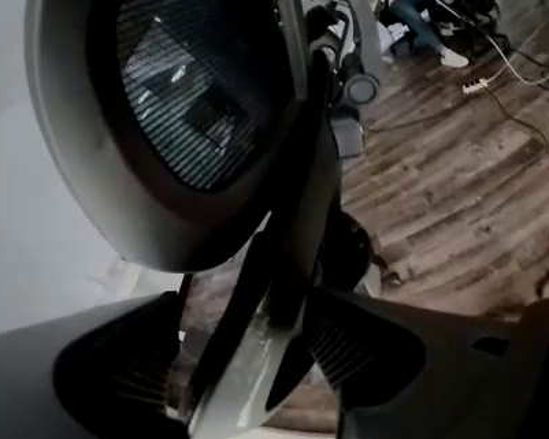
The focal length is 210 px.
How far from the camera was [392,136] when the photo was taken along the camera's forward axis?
1.347m

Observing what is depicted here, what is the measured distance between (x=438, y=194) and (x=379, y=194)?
33.6cm

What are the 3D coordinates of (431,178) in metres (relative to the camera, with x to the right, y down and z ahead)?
(0.881, -0.206, 1.014)

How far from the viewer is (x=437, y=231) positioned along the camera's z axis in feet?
2.903

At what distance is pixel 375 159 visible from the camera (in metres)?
1.356

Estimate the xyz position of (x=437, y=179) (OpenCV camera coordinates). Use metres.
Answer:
(0.897, -0.194, 0.989)

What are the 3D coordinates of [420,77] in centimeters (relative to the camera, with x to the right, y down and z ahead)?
(131.3, -117.6, 137.9)

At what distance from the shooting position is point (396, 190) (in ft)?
3.742

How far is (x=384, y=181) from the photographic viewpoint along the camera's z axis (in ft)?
4.035

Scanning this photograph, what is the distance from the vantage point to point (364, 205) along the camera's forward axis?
124.4 cm

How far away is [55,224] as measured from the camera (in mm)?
1118

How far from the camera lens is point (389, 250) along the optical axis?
39.74 inches

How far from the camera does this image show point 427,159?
1.078 metres
